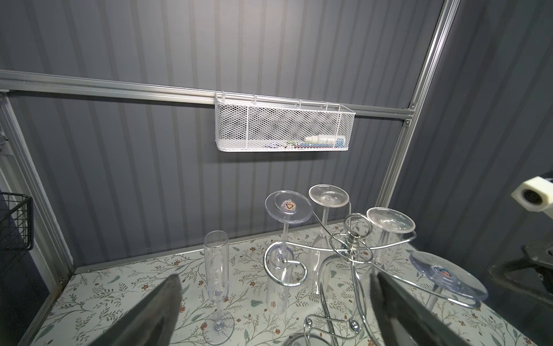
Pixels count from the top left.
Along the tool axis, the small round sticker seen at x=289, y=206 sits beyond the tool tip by 17.6 centimeters.
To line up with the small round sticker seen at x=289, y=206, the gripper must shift right.
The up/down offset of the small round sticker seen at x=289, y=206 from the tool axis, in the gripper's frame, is 8.3 centimeters down.
